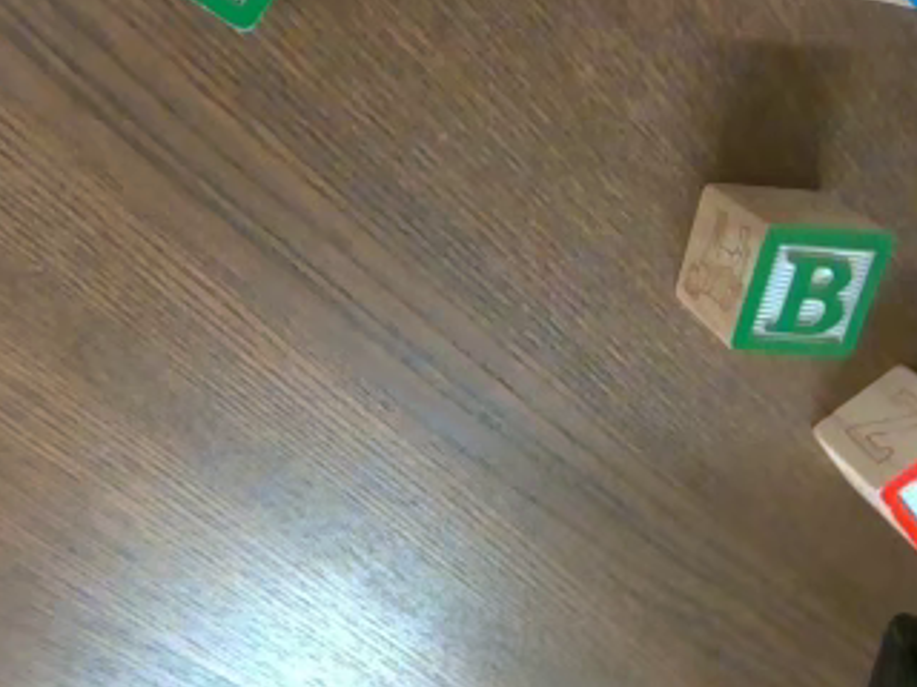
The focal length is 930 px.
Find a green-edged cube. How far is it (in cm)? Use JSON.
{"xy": [789, 256], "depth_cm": 19.6}
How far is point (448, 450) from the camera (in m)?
0.247
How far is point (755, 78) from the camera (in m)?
0.209
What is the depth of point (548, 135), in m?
0.211
